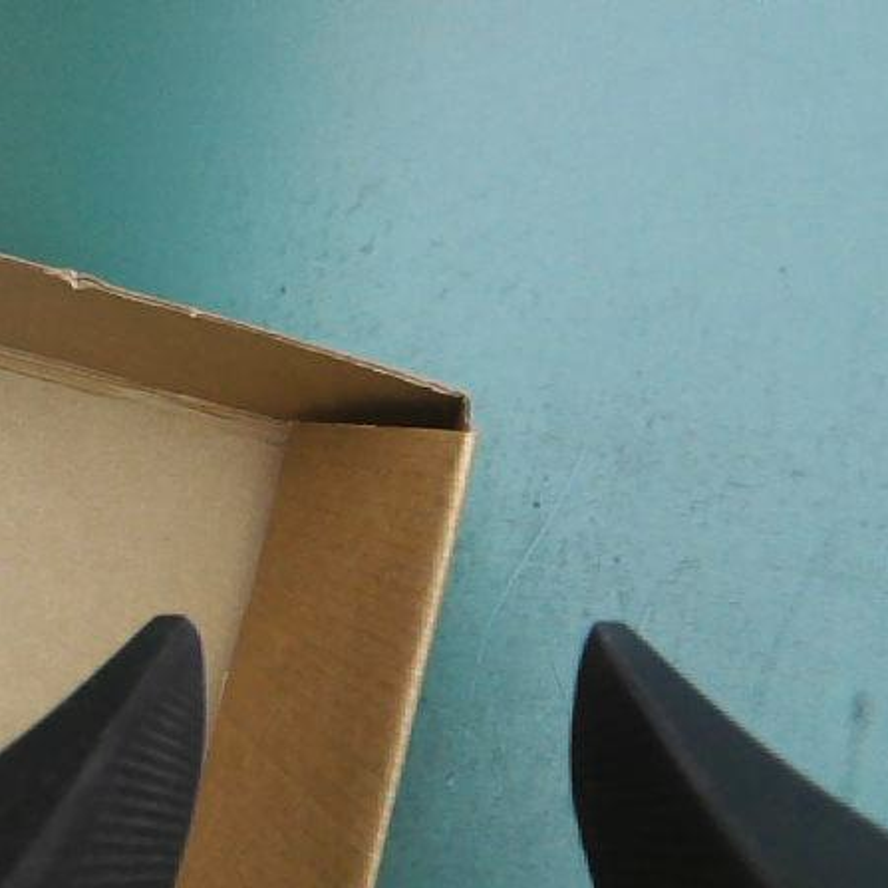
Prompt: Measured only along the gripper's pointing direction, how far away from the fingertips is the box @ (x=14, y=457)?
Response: Approx. 0.196m

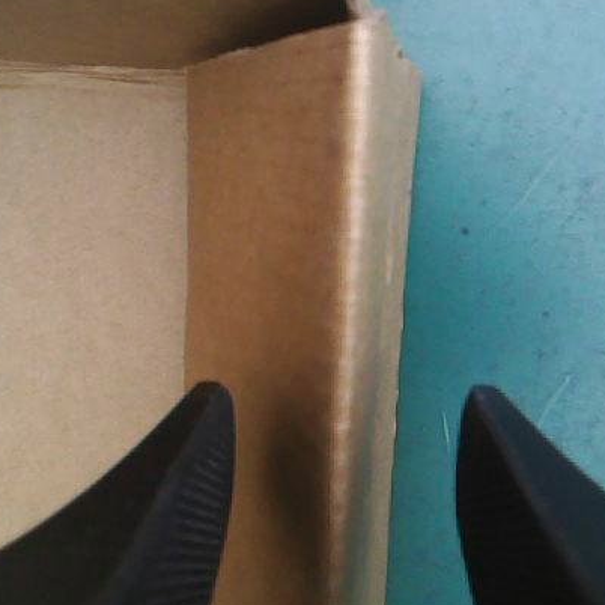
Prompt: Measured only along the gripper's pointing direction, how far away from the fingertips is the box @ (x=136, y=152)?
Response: Approx. 0.103m

